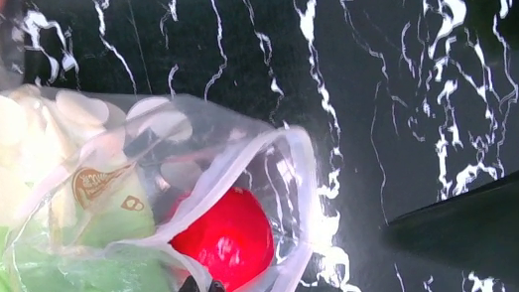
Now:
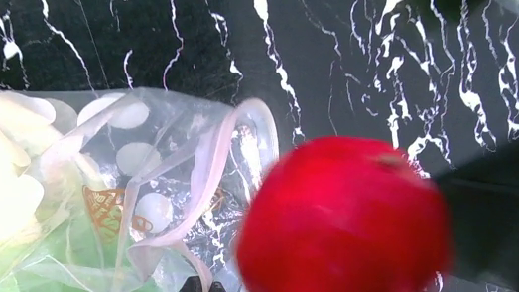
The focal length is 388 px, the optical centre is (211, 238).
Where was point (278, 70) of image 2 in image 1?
[320, 89]
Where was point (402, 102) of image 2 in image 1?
[453, 128]
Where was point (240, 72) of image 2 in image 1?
[281, 90]
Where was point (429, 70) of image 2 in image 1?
[486, 95]
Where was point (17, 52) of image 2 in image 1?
[74, 64]
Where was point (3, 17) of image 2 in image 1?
[65, 33]
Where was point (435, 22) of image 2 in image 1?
[496, 46]
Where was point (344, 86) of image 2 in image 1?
[389, 109]
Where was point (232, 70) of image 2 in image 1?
[273, 88]
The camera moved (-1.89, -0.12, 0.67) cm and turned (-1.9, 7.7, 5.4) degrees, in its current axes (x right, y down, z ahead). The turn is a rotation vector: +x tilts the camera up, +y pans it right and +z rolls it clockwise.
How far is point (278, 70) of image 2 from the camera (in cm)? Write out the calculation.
Match in image 1: (320, 89)
Lens distortion: small
With the camera's turn undone = (320, 89) rotated by (1.9, -7.7, -5.4) degrees = (252, 71)
Shift in x = 252 − 278 = -26 px
Pixels from centre = 252 − 211 = 41 px
Depth = (focal length × move right − pixels from centre × move ahead) / shift = (388 × (-1.89) − 41 × 0.67) / (-26) = (-733.32 − 27.47) / (-26) = -760.79 / (-26) = 29.3 cm
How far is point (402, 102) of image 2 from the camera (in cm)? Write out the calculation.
Match in image 1: (453, 128)
Lens distortion: small
With the camera's turn undone = (453, 128) rotated by (1.9, -7.7, -5.4) degrees = (377, 103)
Shift in x = 377 − 402 = -25 px
Pixels from centre = 377 − 211 = 166 px
Depth = (focal length × move right − pixels from centre × move ahead) / shift = (388 × (-1.89) − 166 × 0.67) / (-25) = (-733.32 − 111.22) / (-25) = -844.54 / (-25) = 33.8 cm
